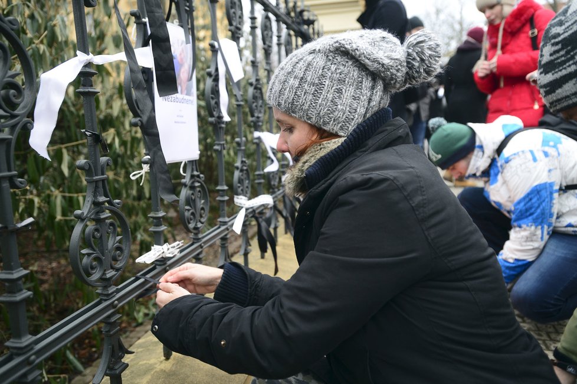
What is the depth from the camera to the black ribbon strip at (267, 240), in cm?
257.2
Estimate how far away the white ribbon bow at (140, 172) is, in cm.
166.7
